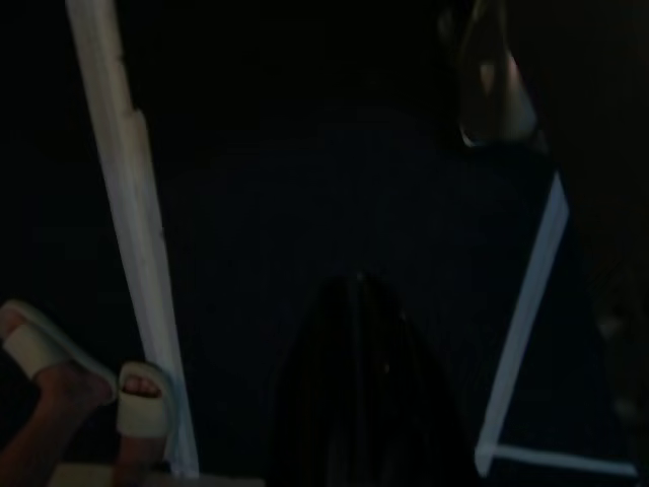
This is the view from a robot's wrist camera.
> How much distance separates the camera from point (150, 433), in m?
0.823 m
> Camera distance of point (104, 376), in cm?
81.5 cm
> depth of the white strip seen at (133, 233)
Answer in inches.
26.7 in
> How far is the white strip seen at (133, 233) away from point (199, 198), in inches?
5.7 in
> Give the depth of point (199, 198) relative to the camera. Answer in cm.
62.7 cm
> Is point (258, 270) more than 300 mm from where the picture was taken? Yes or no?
yes
